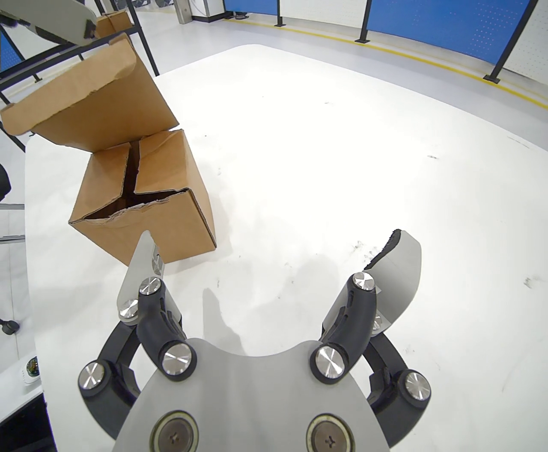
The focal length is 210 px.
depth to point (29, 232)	24.6 centimeters
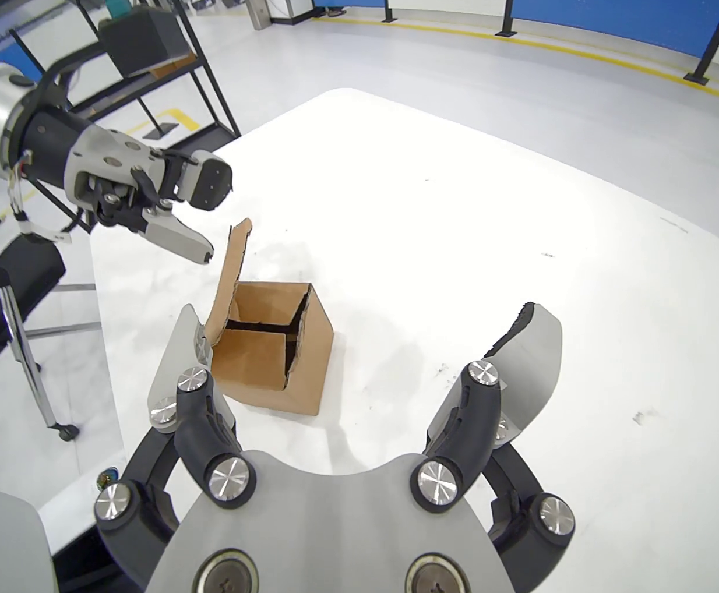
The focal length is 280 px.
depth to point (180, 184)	25.7 centimeters
